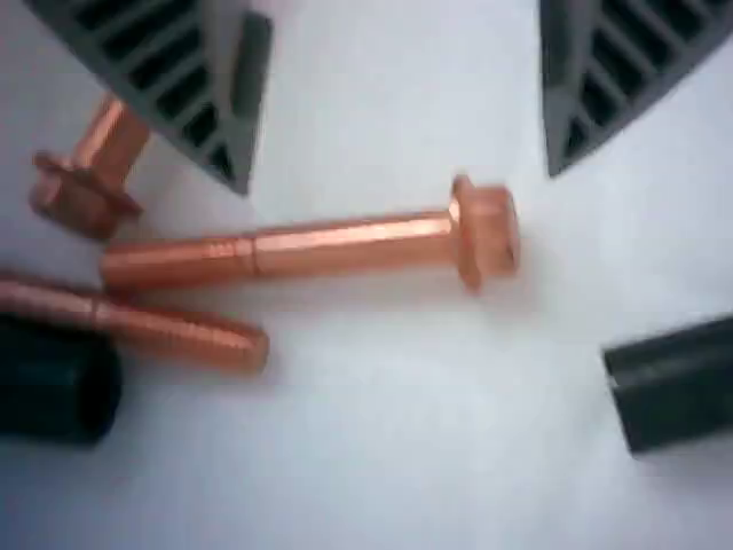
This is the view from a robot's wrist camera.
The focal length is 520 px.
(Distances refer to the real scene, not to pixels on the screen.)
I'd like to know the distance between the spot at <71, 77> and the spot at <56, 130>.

19 millimeters or so.

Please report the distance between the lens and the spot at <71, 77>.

About 179 millimeters from the camera.

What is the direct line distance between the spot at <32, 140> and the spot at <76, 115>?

~17 millimeters

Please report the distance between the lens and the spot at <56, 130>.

180 millimeters.

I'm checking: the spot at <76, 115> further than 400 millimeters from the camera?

No

